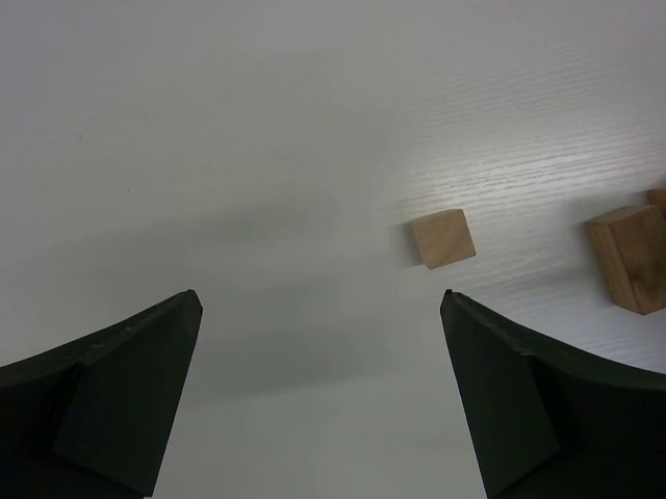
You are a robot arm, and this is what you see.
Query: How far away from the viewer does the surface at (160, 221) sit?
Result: Roughly 0.284 metres
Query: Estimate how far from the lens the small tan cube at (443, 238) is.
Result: Roughly 0.243 metres
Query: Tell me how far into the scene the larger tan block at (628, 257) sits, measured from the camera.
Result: Roughly 0.237 metres
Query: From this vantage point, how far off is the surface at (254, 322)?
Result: Roughly 0.286 metres
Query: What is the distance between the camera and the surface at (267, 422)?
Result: Roughly 0.293 metres
